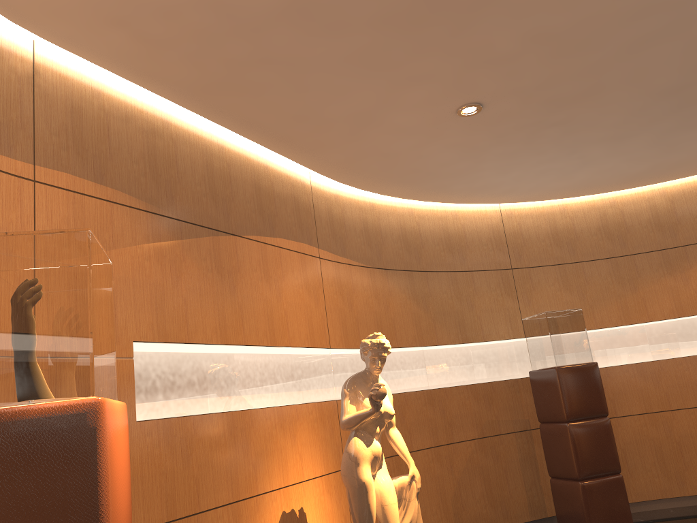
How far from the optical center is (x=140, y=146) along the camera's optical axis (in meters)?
3.50

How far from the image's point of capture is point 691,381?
6216mm

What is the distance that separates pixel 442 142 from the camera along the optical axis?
15.7 ft

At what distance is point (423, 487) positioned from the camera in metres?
5.30

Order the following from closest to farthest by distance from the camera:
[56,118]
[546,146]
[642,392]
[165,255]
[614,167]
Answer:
[56,118], [165,255], [546,146], [614,167], [642,392]

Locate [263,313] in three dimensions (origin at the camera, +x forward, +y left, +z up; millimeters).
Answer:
(4142, 586, -357)

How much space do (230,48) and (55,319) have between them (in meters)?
1.99

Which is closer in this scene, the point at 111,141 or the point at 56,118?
the point at 56,118

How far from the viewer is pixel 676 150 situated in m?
5.64

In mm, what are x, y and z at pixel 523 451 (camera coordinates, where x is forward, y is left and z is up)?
(5987, -1739, -1880)

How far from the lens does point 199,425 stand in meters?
3.40

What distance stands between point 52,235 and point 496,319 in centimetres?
515

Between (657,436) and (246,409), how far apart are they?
15.0ft

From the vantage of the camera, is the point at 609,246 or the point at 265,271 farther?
the point at 609,246

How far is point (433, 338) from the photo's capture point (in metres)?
5.86

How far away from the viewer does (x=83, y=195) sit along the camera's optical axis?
121 inches

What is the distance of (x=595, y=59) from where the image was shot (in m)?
3.83

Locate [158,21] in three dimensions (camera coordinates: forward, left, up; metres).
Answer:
(2.94, 0.93, 1.17)

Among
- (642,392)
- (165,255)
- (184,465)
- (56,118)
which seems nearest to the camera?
(56,118)

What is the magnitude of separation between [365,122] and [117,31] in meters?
1.81

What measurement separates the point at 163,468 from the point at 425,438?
9.60 feet

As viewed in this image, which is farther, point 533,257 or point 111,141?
point 533,257

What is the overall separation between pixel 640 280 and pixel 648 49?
11.1ft
